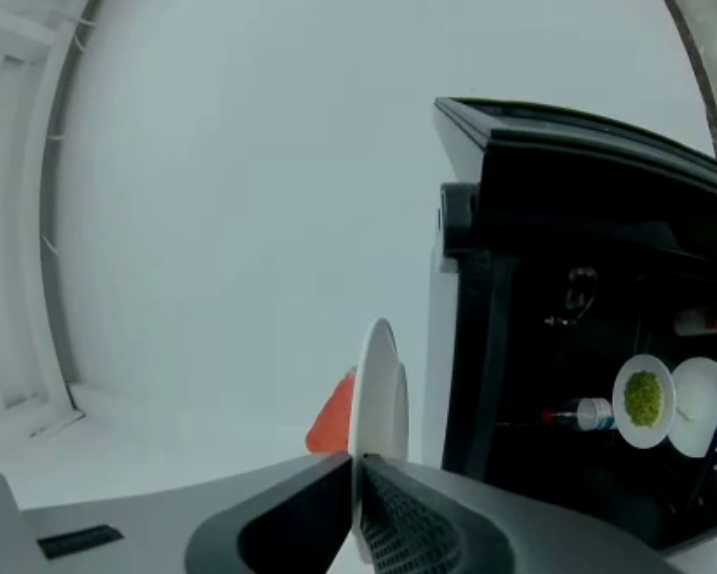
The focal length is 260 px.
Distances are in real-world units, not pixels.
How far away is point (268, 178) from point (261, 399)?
60.5 cm

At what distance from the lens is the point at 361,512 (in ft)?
0.28

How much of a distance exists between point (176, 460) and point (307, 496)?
1.06 metres

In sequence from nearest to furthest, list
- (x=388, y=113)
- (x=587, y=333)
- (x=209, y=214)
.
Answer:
(x=587, y=333), (x=388, y=113), (x=209, y=214)

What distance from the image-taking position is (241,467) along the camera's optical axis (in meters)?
0.73

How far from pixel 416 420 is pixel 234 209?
2.380 feet

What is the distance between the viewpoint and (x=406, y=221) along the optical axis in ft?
1.88

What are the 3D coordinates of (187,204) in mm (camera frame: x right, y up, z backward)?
(-514, 263, -716)

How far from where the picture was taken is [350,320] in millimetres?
613

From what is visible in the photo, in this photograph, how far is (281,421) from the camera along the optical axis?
2.232ft

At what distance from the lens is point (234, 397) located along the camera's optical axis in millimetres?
715

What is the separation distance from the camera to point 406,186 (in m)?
0.57

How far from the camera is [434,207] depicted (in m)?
0.56

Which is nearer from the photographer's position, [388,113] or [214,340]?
[388,113]

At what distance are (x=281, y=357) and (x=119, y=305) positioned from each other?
30.72 inches

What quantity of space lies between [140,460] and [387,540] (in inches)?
45.93

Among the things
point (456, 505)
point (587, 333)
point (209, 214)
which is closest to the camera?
point (456, 505)

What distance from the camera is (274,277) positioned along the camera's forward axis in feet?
2.15

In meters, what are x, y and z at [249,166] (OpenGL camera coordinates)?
(-0.285, 0.326, -0.655)

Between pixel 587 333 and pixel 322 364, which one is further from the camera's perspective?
pixel 322 364

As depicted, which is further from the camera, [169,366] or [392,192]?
[169,366]

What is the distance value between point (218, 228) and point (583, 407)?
95.5cm

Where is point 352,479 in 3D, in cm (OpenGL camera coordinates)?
(-0.3, -7.7, -8.9)
